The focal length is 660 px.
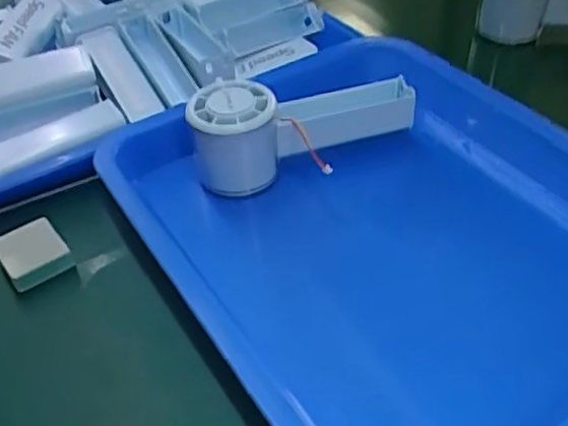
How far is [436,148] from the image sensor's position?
46.2 centimetres

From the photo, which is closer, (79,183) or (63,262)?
(63,262)

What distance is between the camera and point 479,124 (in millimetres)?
460

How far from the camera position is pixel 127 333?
1.226 ft

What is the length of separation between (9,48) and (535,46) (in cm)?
44.5

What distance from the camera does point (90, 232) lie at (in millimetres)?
427

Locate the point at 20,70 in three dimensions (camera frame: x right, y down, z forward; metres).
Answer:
(-0.195, -0.106, 0.484)

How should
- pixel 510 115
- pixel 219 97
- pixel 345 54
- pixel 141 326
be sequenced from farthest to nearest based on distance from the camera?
1. pixel 345 54
2. pixel 510 115
3. pixel 219 97
4. pixel 141 326

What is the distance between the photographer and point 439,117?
0.46 m

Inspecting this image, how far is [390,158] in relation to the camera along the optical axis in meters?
0.46

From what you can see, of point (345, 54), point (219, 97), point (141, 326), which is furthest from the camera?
point (345, 54)

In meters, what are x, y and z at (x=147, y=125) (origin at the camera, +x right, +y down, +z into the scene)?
(-0.095, -0.061, 0.454)

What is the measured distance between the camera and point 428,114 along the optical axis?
0.46 meters

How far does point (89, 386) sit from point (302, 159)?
7.89 inches

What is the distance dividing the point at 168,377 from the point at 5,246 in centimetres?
13.8

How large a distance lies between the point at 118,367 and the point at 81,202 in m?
0.13

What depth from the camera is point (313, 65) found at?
1.683 ft

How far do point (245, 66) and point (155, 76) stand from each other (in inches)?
2.76

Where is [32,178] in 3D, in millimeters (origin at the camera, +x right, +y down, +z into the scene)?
(-170, -23, 439)

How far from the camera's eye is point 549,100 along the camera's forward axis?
63.3cm

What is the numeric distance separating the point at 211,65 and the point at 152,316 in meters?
0.20

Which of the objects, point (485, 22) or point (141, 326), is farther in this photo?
point (485, 22)

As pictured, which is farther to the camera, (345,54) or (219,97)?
(345,54)
